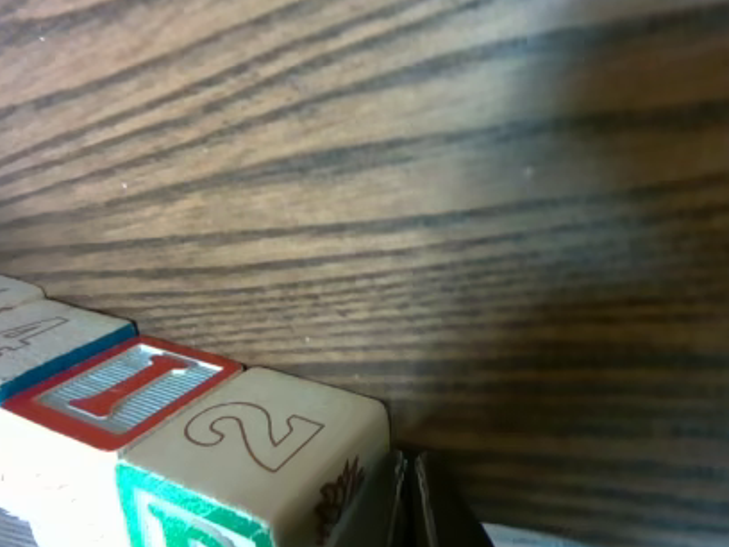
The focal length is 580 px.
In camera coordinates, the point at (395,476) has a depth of 8.2cm.
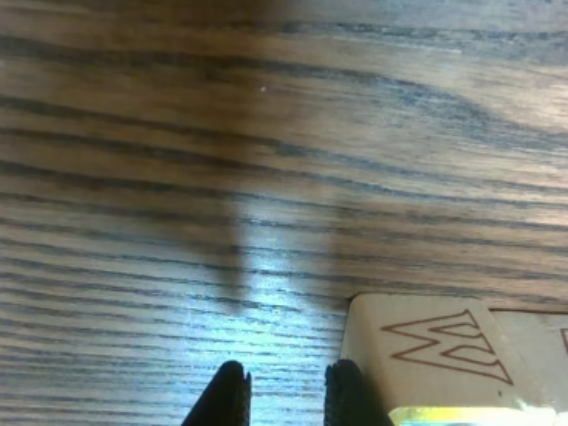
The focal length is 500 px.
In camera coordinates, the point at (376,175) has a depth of 9.4cm.
